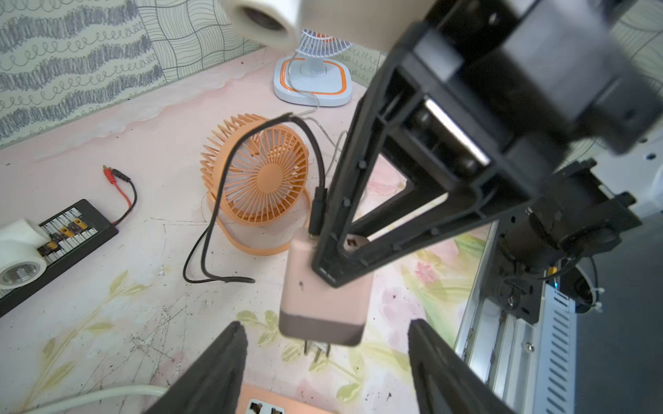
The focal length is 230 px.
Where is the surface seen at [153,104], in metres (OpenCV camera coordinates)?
(-0.361, -0.191, 0.484)

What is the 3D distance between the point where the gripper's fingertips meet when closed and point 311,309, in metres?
0.013

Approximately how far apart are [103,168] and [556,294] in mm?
714

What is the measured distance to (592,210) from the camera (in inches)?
9.53

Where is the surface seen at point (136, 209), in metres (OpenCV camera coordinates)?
(-0.281, 0.010, 0.343)

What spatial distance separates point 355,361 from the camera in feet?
0.874

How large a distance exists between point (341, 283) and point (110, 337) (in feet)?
1.009

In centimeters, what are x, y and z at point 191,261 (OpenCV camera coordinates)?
(-18.0, 7.5, 31.0)

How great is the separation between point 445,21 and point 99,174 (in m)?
0.500

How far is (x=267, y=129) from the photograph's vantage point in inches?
10.46

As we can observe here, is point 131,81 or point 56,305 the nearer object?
point 56,305

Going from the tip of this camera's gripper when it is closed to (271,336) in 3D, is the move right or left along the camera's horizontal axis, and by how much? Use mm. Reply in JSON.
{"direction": "left", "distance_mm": 64}

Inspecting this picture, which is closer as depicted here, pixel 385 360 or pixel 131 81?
pixel 385 360

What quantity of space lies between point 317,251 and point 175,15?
0.658 meters

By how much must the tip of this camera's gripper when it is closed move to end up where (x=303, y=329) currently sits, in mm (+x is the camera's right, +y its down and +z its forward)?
(-11, 5, 12)

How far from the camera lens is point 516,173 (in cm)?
7.1

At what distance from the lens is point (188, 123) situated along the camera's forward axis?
0.464 m

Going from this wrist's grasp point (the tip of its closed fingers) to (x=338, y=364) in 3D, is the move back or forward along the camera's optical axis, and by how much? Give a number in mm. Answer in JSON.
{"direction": "forward", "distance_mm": 167}

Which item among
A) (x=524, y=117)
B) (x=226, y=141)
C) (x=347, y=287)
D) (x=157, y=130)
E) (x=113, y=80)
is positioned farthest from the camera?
(x=113, y=80)

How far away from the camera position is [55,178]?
14.06 inches

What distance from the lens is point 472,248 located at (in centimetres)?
36.9

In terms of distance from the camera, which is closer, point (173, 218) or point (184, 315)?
point (184, 315)

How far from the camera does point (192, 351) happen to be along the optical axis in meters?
0.255

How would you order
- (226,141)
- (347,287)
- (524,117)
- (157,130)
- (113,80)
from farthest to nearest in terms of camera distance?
(113,80) > (157,130) > (226,141) > (347,287) > (524,117)

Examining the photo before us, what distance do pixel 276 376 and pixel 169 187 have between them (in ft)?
1.000

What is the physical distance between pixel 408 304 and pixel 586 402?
0.688ft

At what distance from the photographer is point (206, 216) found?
1.148 ft
